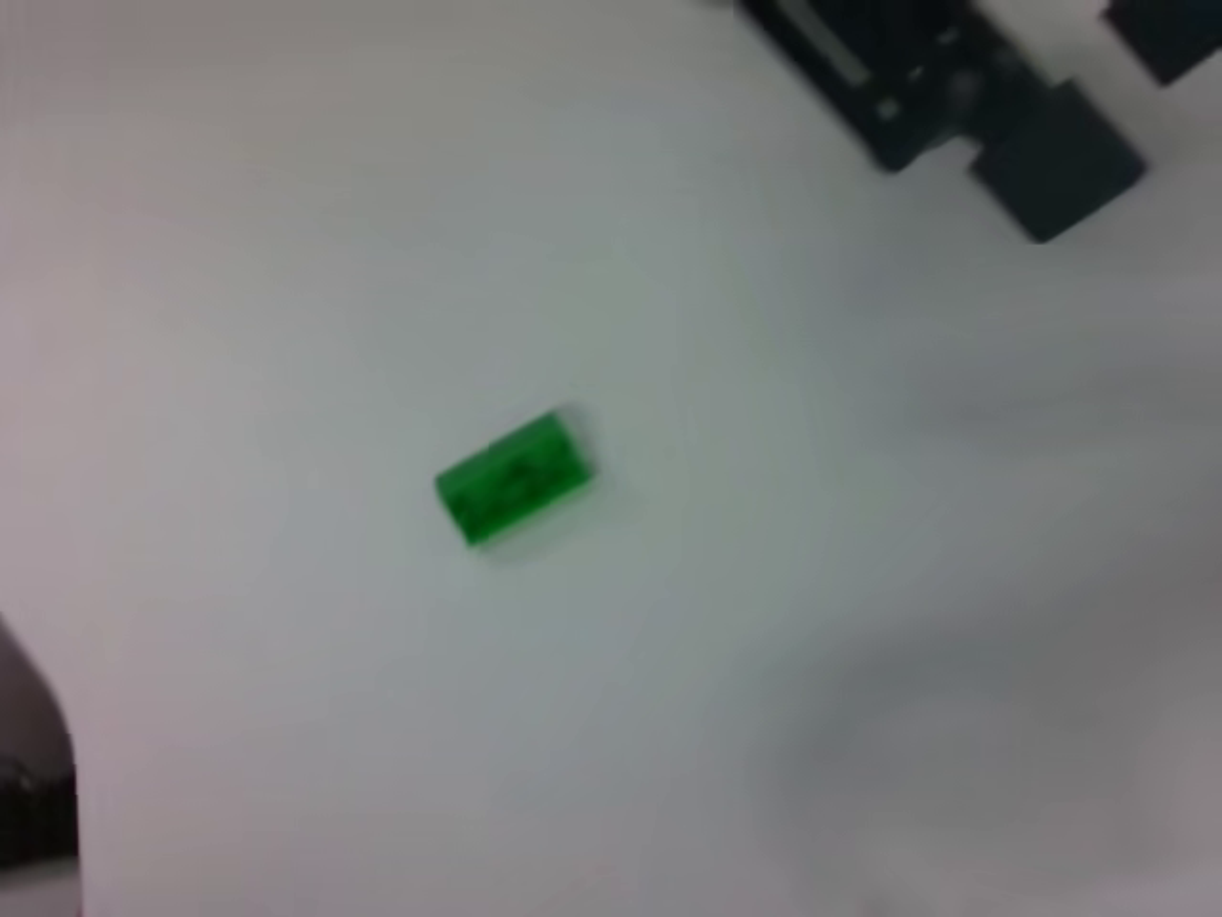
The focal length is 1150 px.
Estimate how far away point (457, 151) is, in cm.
29.8
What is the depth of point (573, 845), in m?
0.23
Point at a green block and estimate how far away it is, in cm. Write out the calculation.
Position in the image: (527, 469)
Edges: (451, 515), (574, 443)
Span in the image = √((574 - 451)² + (515 - 443)²) = 143 px
Physical span ≈ 3.1 cm
Depth = focal length × physical span / span in the image = 1150 × 3.1 / 143 = 24.9 cm
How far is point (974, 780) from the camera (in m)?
0.23
